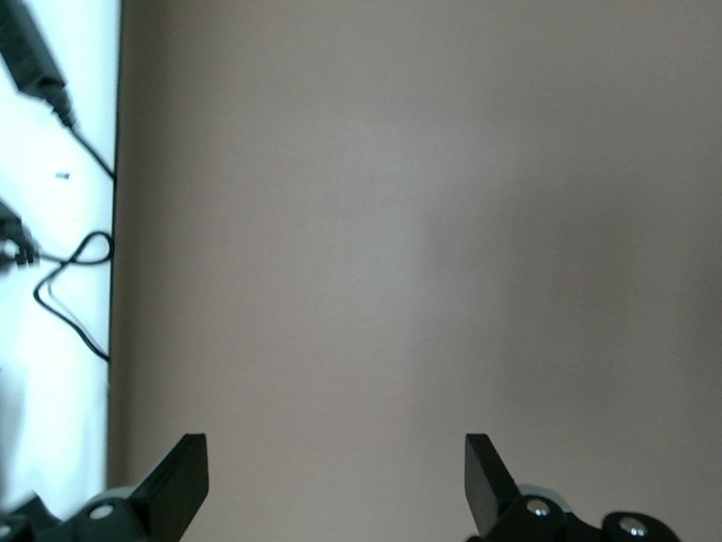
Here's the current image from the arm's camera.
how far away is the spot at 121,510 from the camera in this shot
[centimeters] 10.6
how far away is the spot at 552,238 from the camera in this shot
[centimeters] 42.2
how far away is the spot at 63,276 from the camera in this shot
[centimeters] 46.1
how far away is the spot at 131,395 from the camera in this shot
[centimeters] 52.0
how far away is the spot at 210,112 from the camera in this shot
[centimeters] 47.7
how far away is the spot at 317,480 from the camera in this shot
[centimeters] 49.4
